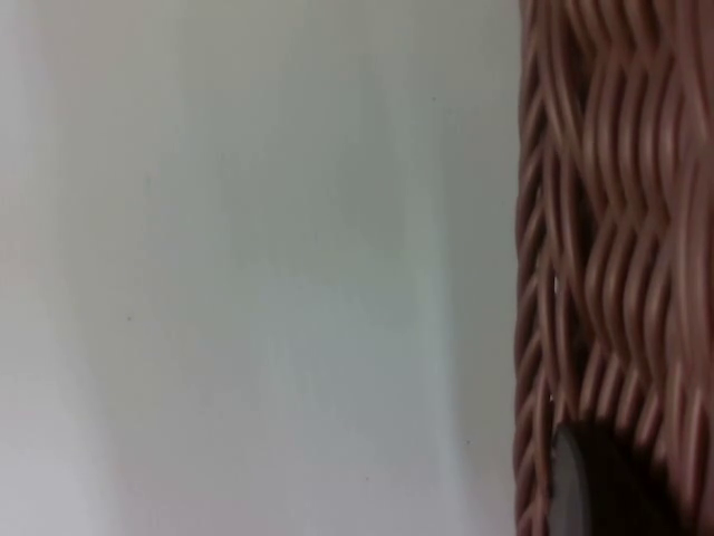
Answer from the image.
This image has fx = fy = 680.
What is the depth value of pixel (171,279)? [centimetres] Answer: 20
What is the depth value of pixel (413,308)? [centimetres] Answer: 23
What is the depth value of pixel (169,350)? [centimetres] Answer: 21
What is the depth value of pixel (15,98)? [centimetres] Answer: 18
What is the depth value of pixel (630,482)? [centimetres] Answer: 12
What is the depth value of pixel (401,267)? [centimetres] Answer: 23
